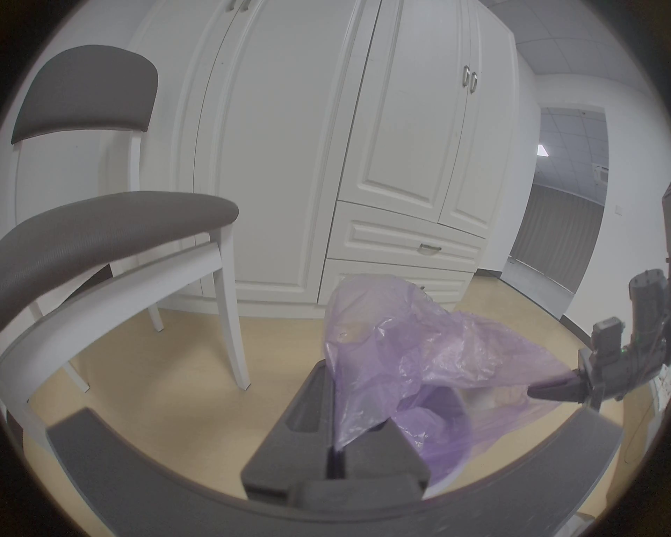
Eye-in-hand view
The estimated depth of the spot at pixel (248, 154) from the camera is 15 inches.
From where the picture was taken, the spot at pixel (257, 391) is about 15 inches away.
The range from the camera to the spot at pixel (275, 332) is 23 inches.
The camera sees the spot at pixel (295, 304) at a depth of 25 inches.
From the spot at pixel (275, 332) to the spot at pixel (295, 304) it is 5 inches.
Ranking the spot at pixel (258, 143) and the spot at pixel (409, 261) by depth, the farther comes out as the spot at pixel (409, 261).
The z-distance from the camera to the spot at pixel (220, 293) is 10 inches.
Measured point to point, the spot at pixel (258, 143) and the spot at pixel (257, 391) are 25 inches apart.
